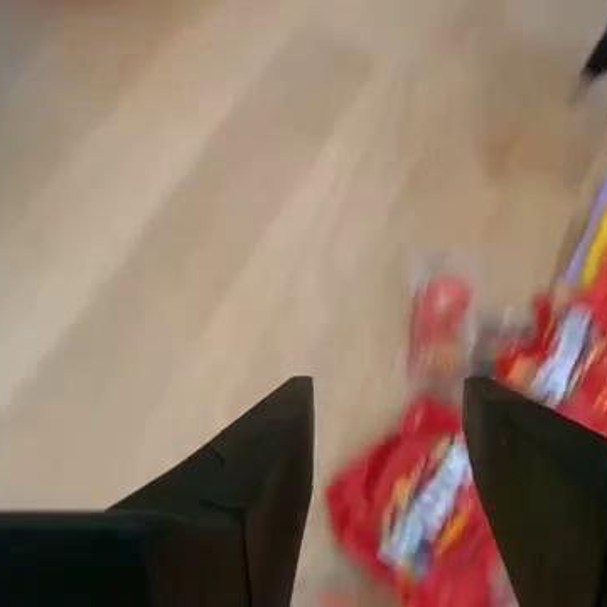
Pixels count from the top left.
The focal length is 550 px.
<question>In gripper-forward terms, how far away is the red packet near (422, 491) from the tips (centimeters)? A rough figure will do. Reply in plain English.</question>
<answer>About 8 centimetres along the axis.</answer>
<question>sideways and vertical correction to aim the gripper at the red packet near (422, 491) (centimeters)? A rough figure will do. Reply in plain English.</question>
<answer>Slide 2 centimetres right and 8 centimetres down.</answer>
